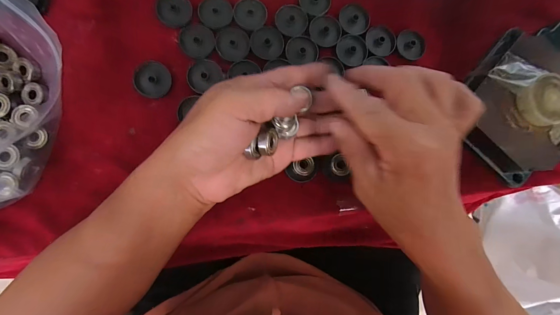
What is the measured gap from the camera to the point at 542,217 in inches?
21.24

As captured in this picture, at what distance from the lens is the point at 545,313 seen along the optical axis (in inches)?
27.66

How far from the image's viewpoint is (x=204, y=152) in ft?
0.53

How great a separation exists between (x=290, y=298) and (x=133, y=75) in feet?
0.95

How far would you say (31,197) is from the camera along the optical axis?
220 mm

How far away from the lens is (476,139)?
26.8 centimetres

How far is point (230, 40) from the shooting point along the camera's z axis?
0.25 meters

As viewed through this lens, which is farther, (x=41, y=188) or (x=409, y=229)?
(x=41, y=188)

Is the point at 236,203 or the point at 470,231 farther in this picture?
the point at 236,203

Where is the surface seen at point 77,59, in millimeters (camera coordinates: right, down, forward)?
(-180, -88, 231)

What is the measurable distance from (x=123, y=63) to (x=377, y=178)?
0.789 feet

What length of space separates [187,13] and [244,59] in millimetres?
71

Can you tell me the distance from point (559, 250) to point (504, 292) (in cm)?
54.5

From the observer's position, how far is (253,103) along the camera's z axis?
6.48 inches

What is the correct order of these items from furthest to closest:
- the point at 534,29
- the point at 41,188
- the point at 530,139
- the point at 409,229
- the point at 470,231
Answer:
the point at 534,29 > the point at 530,139 > the point at 41,188 > the point at 470,231 > the point at 409,229

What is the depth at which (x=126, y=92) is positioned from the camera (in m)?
0.24

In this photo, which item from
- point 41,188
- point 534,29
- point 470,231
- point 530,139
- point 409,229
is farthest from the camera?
point 534,29

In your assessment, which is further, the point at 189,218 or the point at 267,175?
the point at 267,175

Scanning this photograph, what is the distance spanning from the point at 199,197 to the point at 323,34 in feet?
0.66

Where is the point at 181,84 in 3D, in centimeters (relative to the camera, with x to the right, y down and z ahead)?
(-9.4, -6.9, 24.8)

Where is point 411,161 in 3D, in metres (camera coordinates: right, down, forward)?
(0.076, 0.002, 0.151)

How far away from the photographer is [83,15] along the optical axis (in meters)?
0.24

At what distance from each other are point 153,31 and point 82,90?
0.08 m
